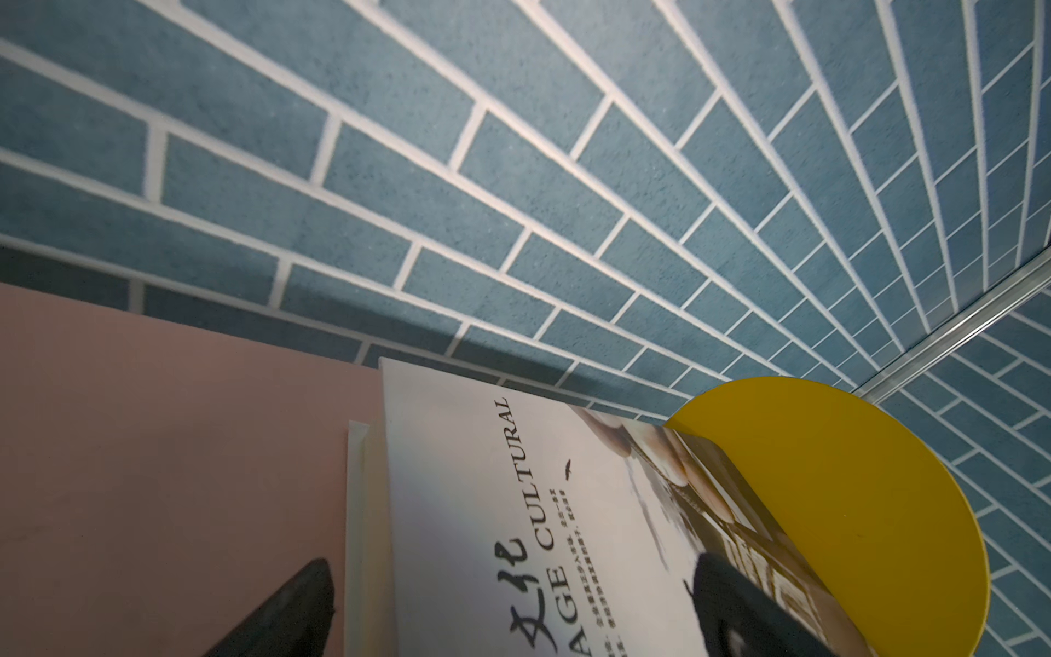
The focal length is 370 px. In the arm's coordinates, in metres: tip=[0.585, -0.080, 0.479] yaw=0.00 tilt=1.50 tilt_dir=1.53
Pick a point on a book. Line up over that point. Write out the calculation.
Book: at (545, 514)
Where the gripper would land: below the picture
Error right in the picture ≈ 0.022 m
Error up in the picture ≈ 0.032 m
Picture right, in the arm's axes = (cos(yaw), sin(yaw)) = (cos(0.00), sin(0.00)) = (1.000, 0.000)
Picture up, in the arm's axes = (-sin(yaw), cos(yaw)) = (0.000, 1.000)
Move = error right × picture right + error up × picture up = 0.022 × (1.000, 0.000) + 0.032 × (0.000, 1.000) = (0.022, 0.032) m
Target = tip + move = (0.585, -0.080) + (0.022, 0.032) = (0.607, -0.048) m
Length of the move = √(0.022² + 0.032²) = 0.039 m
Lined up already (within 0.02 m)? 0.039 ≥ 0.02, so no
